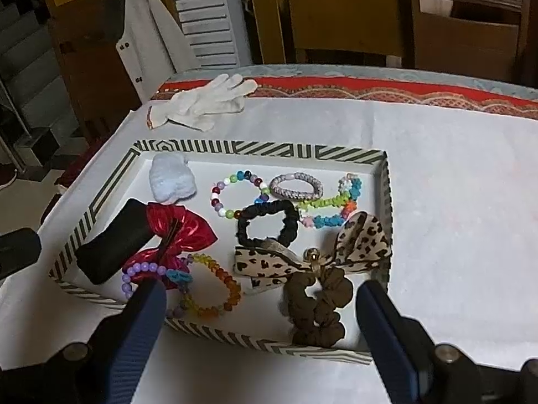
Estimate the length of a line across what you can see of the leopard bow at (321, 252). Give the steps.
Real size ≈ 12.5 cm
Endpoints: (244, 276), (385, 234)
Size in pixels = sqrt((385 - 244)^2 + (276 - 234)^2) = 147 px
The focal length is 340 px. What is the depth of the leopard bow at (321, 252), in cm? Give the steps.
Depth = focal length * real size / size in pixels = 340 * 12.5 / 147 = 28.9 cm
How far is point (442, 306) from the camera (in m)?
0.264
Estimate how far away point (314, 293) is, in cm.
29.4
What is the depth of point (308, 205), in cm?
36.9
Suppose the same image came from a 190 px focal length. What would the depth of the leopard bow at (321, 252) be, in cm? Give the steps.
Depth = focal length * real size / size in pixels = 190 * 12.5 / 147 = 16.2 cm
